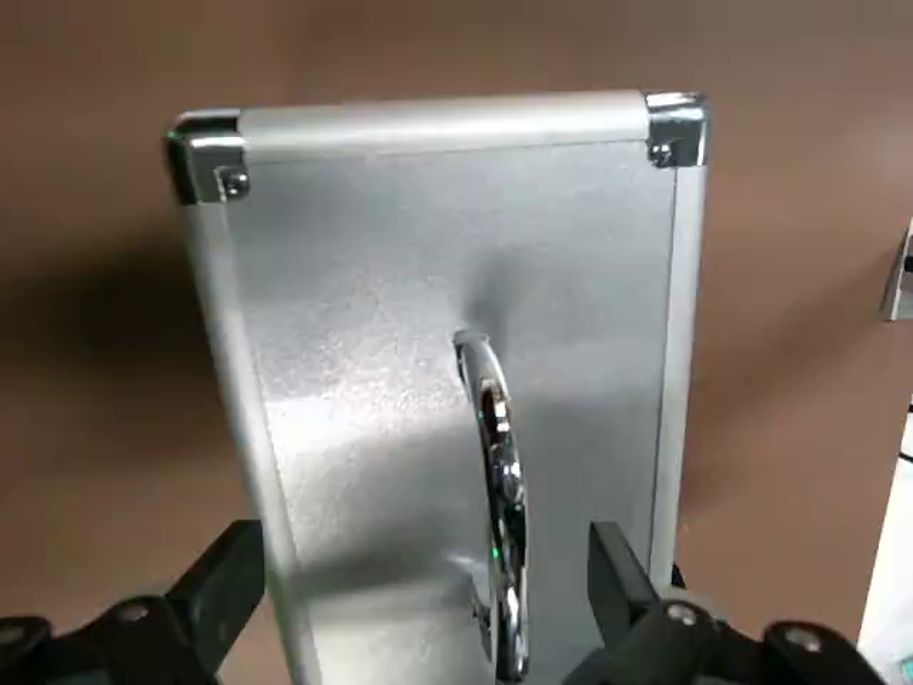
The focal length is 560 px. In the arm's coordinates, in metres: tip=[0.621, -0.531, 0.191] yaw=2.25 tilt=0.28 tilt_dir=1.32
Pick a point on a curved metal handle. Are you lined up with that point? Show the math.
Curved metal handle: at (492, 471)
Spot straight below the gripper: (420, 476)
Offset right in the picture ≈ 0.016 m
Offset up in the picture ≈ 0.023 m
Picture right, in the arm's axes = (cos(yaw), sin(yaw)) = (cos(2.25), sin(2.25)) = (-0.628, 0.778)
Picture up, in the arm's axes = (-sin(yaw), cos(yaw)) = (-0.778, -0.628)
Move = offset right × picture right + offset up × picture up = 0.016 × (-0.628, 0.778) + 0.023 × (-0.778, -0.628) = (-0.028, -0.002) m
Target = tip + move = (0.621, -0.531) + (-0.028, -0.002) = (0.593, -0.533) m
Length of the move = √((-0.028)² + (-0.002)²) = 0.028 m
Lined up (within 0.02 m)? 0.028 ≥ 0.02, so no
